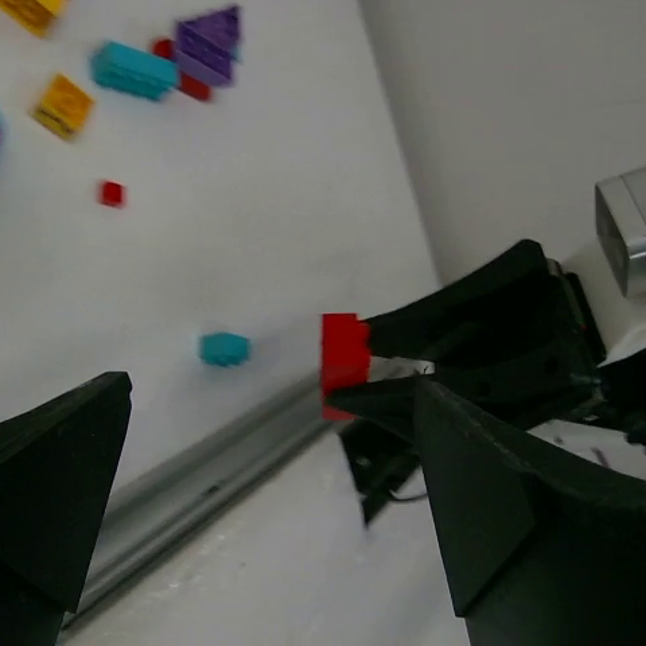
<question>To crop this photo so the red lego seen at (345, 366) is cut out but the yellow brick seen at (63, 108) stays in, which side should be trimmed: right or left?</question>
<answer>Right.</answer>
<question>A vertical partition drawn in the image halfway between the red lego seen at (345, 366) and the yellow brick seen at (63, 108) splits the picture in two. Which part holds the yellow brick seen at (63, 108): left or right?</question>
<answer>Left.</answer>
